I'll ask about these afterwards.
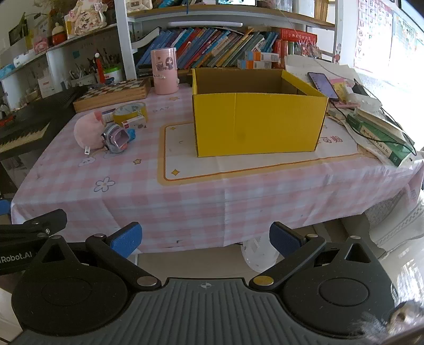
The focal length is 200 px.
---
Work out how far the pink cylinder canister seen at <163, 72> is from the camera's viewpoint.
58.6 centimeters.

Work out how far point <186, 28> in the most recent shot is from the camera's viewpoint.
66.7 centimeters.

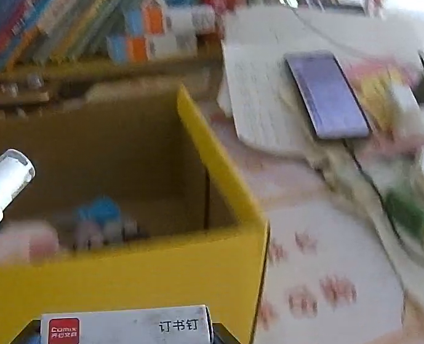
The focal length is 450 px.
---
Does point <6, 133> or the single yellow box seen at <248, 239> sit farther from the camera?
Point <6, 133>.

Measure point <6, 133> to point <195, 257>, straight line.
24.5 centimeters.

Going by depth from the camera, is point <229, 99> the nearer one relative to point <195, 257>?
No.

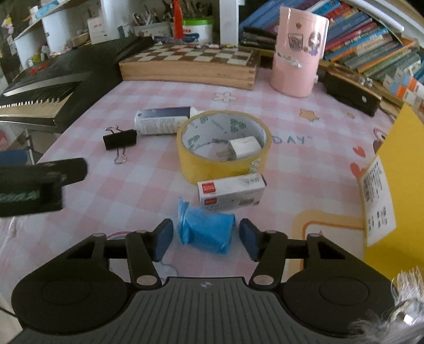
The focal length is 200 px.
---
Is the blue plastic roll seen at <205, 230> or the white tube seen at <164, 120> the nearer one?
The blue plastic roll.

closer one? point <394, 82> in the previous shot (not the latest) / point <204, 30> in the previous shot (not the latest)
Point <394, 82> in the previous shot (not the latest).

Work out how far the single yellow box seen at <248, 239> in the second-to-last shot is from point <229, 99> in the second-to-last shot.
38.4 centimeters.

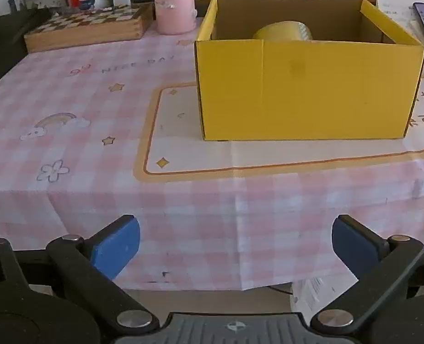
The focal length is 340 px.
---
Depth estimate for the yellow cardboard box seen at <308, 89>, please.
33.0 centimeters.

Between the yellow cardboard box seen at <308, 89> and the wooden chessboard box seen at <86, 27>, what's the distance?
54.1 centimeters.

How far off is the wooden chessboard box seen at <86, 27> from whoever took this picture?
65.5 centimeters.

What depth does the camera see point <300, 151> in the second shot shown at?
54.3 centimeters.

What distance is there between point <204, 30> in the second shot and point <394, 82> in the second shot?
34.0 centimeters.

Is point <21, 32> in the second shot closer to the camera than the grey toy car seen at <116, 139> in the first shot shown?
No.

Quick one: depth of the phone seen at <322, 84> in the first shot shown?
55.4 centimeters.

